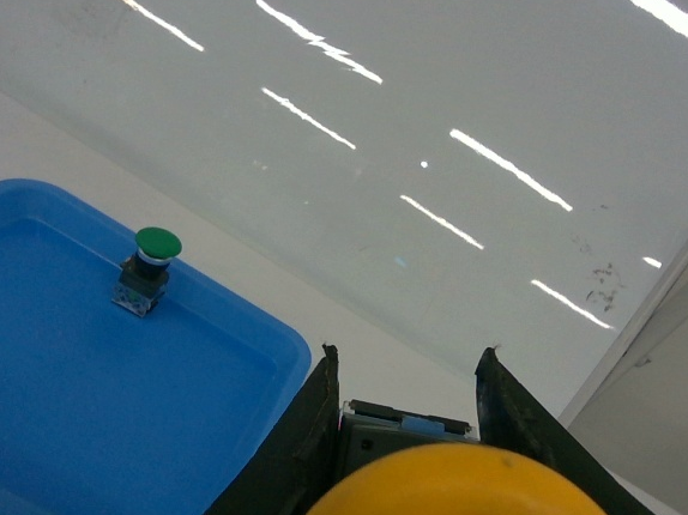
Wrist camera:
Give the depth of point (652, 74) relative to the camera. (Unit: mm) Number only.
=> 565
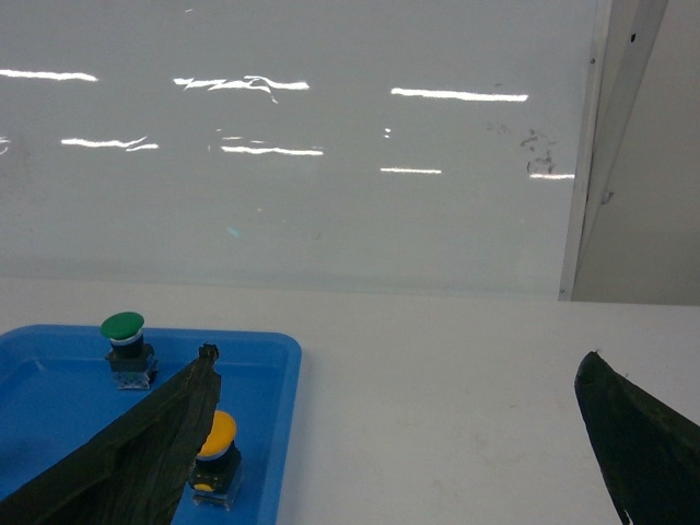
Give the depth of point (308, 410) relative to the camera. (Unit: mm) Number only.
=> 444
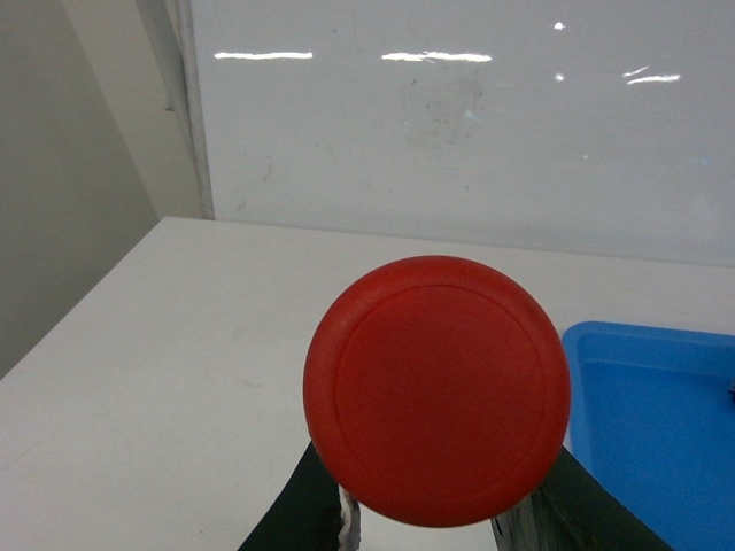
Give the depth of point (461, 406) relative to the camera. (Unit: mm) Number only.
=> 62
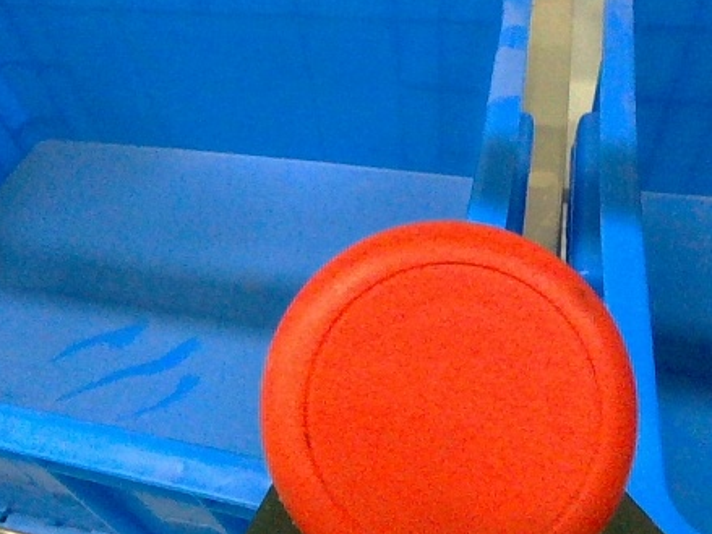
Give the depth of point (404, 151) relative to the camera. (Unit: mm) Number only.
=> 474
